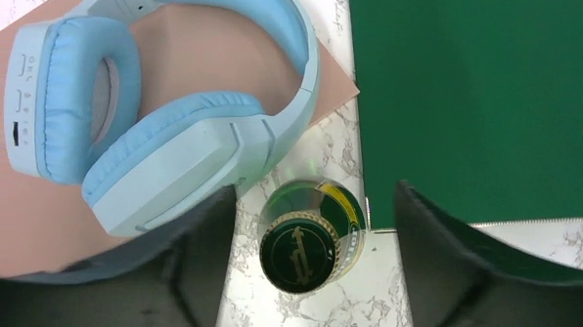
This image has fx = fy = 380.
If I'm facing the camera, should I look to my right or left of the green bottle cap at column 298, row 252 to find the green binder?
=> Left
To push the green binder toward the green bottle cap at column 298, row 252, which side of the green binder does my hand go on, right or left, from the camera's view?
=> Right
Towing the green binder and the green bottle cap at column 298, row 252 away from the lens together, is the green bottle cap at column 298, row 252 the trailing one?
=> Yes
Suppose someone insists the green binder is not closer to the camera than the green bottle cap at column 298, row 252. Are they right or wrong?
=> Right
